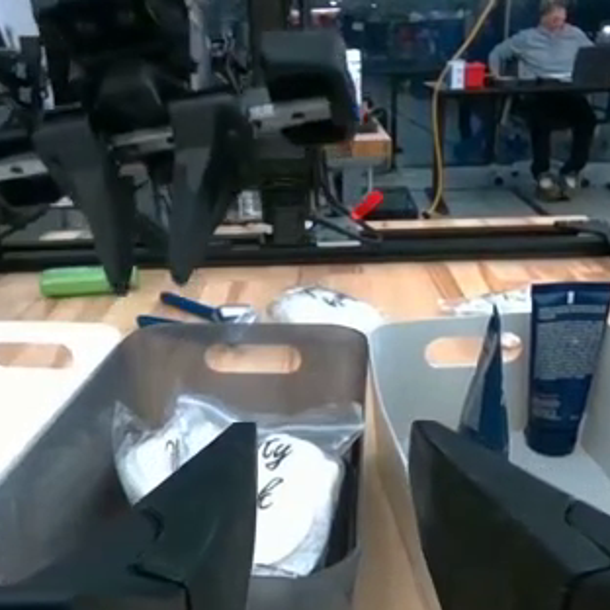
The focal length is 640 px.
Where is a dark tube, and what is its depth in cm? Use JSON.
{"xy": [567, 362], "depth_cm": 35.5}
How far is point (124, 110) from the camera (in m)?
0.30
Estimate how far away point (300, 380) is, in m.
0.38
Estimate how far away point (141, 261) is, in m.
0.74
